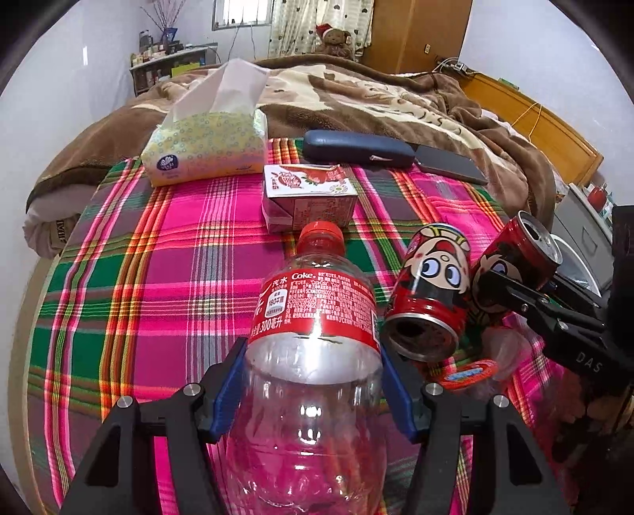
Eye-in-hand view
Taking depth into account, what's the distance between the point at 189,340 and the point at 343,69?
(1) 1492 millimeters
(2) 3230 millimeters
(1) 1492 millimeters
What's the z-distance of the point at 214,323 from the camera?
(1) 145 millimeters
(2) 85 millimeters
(1) 145 millimeters
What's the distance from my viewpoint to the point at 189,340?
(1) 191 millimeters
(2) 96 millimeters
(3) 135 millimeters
(3) 135 millimeters
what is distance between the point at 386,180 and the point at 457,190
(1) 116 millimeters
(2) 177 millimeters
(1) 116 millimeters
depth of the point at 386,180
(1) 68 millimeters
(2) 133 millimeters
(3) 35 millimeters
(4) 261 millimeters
(4) 261 millimeters
